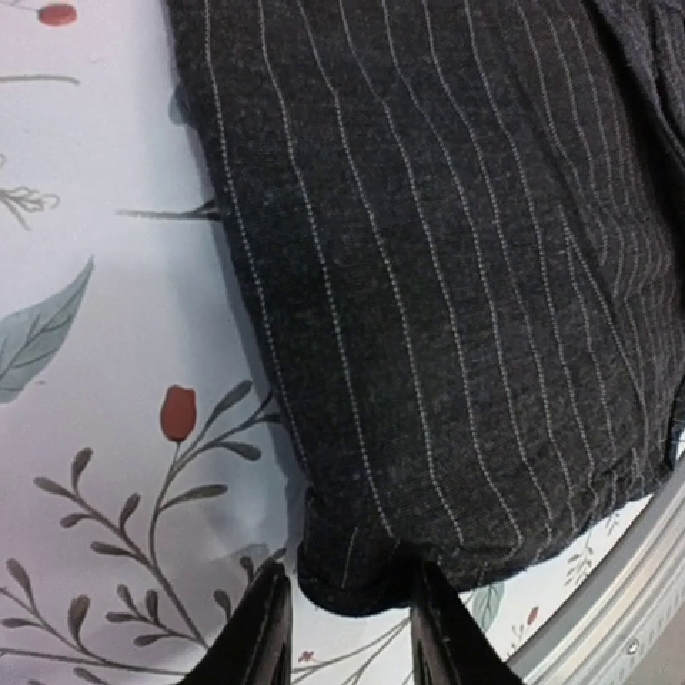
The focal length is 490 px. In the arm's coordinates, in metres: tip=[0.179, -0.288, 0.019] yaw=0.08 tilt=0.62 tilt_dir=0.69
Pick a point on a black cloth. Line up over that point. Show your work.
Black cloth: at (484, 199)
Spot straight below the gripper: (342, 572)
Offset right in the image ≈ 0.039 m
Offset up in the image ≈ 0.081 m
Image right, in the arm's axes = (cos(yaw), sin(yaw)) = (cos(0.08), sin(0.08)) = (0.997, 0.080)
Image up, in the arm's axes = (-sin(yaw), cos(yaw)) = (-0.080, 0.997)
Move = offset right · image right + offset up · image up = 0.039 · (0.997, 0.080) + 0.081 · (-0.080, 0.997) = (0.032, 0.084) m
New position = tip + move = (0.179, -0.288) + (0.032, 0.084) = (0.211, -0.204) m
Length of the move = √(0.032² + 0.084²) = 0.090 m
Lined up already (within 0.02 m)? 0.090 ≥ 0.02, so no
